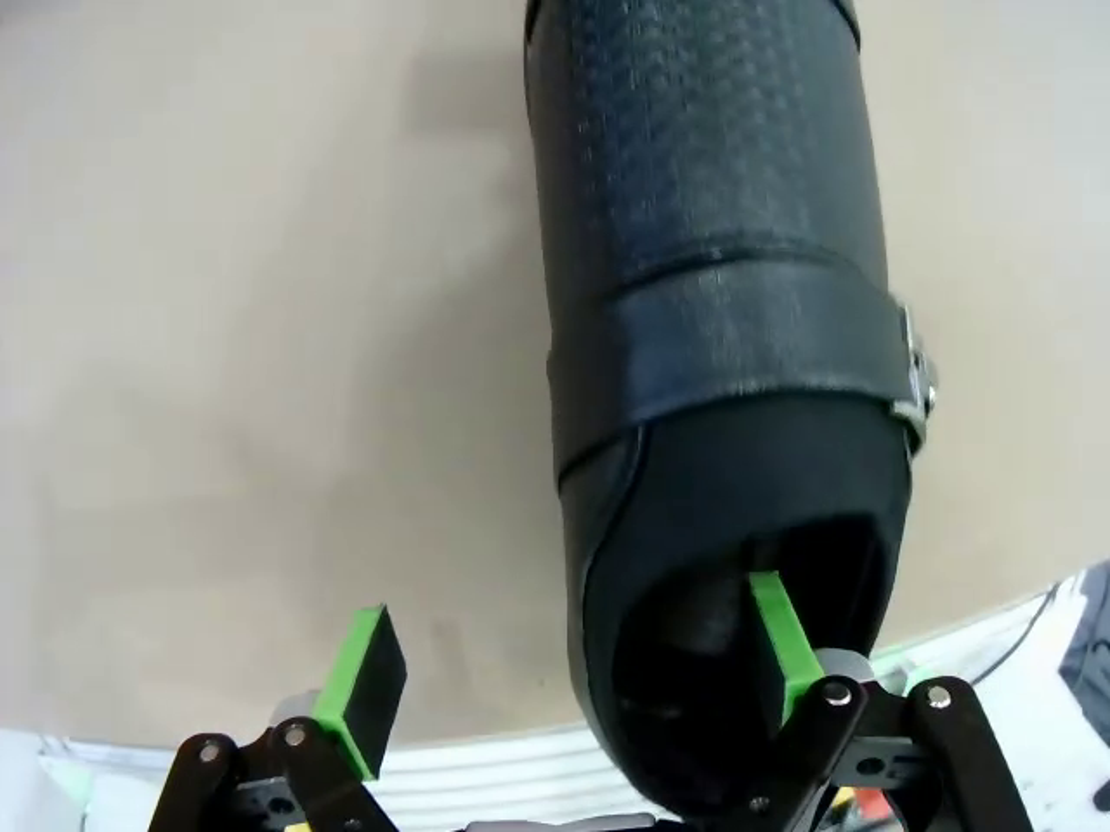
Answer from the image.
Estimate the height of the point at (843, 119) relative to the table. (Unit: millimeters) 47mm
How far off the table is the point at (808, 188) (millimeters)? 59mm
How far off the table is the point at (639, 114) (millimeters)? 50mm
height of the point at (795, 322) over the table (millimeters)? 74mm
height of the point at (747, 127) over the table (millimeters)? 55mm
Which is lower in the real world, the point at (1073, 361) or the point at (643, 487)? the point at (1073, 361)
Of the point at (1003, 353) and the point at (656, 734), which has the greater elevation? the point at (656, 734)
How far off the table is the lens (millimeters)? 166mm
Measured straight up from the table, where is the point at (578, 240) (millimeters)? 51mm
